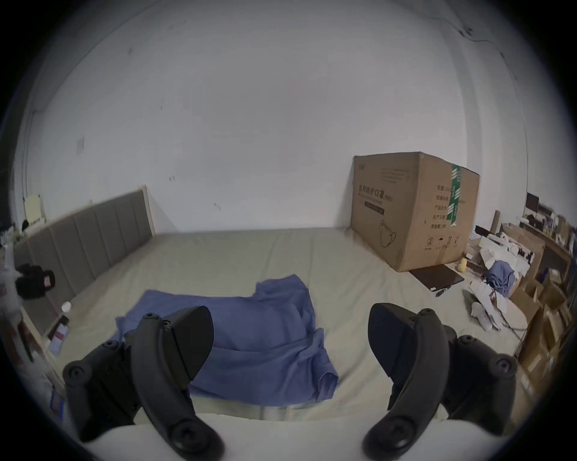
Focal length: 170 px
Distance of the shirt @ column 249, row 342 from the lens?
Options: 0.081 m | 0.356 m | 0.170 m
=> 0.356 m
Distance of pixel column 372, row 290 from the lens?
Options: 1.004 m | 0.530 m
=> 0.530 m
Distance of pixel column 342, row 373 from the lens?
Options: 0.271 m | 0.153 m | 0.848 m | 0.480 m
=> 0.271 m
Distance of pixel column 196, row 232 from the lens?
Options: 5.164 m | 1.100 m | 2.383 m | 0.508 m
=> 1.100 m
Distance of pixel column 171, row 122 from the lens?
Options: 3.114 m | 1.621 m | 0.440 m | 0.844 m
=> 0.844 m
